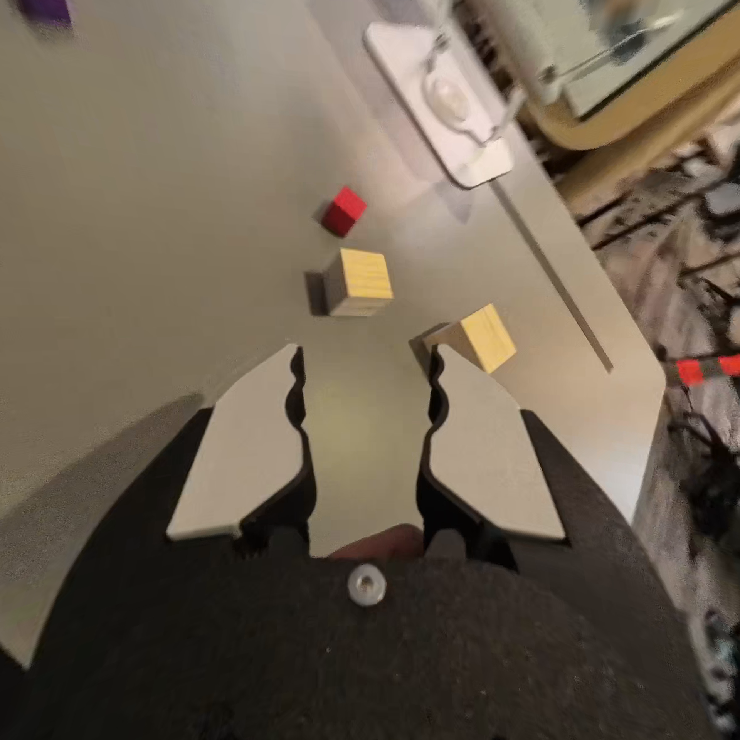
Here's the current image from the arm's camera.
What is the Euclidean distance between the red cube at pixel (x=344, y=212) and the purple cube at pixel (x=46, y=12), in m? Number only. 0.218
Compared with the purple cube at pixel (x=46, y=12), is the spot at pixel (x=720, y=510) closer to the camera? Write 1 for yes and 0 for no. 0
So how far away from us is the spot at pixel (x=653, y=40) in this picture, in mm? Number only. 252
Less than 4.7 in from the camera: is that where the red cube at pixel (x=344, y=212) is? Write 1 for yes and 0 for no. 0
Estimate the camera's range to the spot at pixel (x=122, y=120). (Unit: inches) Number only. 8.3
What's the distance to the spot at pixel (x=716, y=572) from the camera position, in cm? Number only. 209.6
